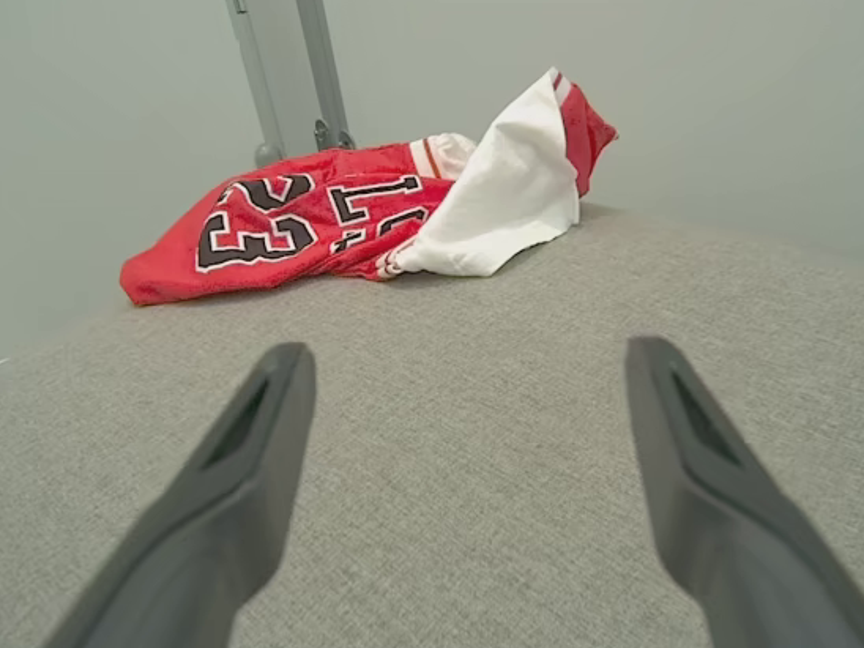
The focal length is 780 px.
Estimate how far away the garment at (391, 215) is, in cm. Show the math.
Physical size ≈ 31.4 cm
Endpoints: (136, 302), (607, 142)
Apparent size = √((607 − 136)² + (302 − 142)²) = 497 px
Depth = focal length × physical size ÷ apparent size = 780 × 31.4 ÷ 497 = 49.3 cm
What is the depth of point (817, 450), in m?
0.28
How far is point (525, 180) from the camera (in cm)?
45.9
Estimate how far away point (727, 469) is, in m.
0.08
